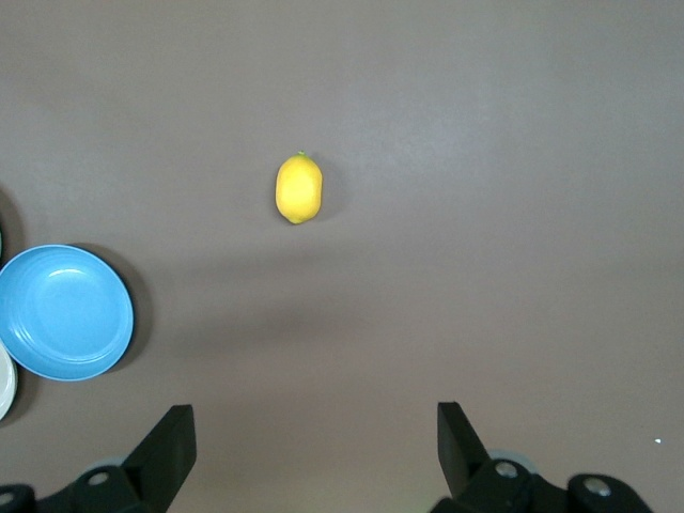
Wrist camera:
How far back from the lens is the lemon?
Around 0.510m.

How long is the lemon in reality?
Around 0.090m.

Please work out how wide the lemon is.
Around 0.057m.

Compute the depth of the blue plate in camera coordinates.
Around 0.585m.

